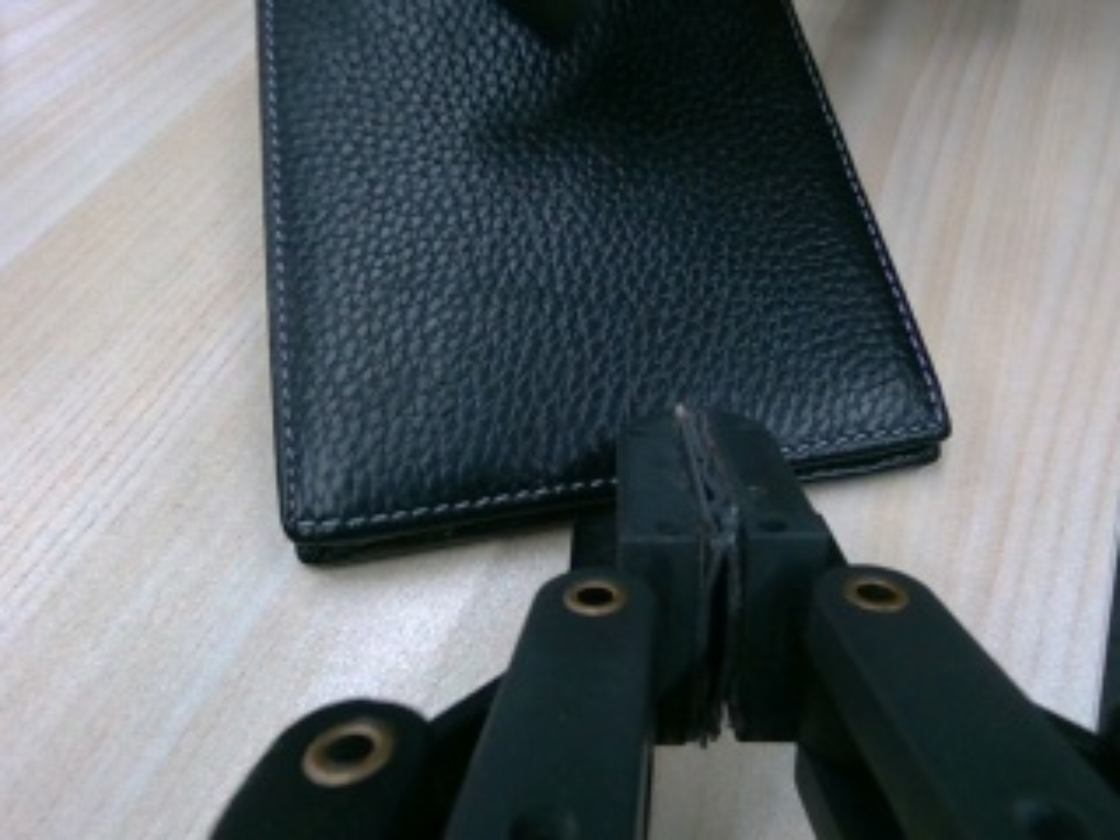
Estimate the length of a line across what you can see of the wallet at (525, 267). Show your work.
Real size ≈ 10.1 cm
Opposite edges: (267, 281), (882, 248)
Size in pixels = √((882 - 267)² + (281 - 248)²) = 616 px
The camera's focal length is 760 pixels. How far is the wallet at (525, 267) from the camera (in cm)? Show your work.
Distance from the camera = focal length · real size / size in pixels = 760 · 10.1 / 616 = 12.5 cm
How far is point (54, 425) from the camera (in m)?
0.120
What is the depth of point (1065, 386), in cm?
13.1
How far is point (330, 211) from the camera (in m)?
0.125
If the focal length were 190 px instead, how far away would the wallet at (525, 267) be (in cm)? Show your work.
Distance from the camera = focal length · real size / size in pixels = 190 · 10.1 / 616 = 3.1 cm
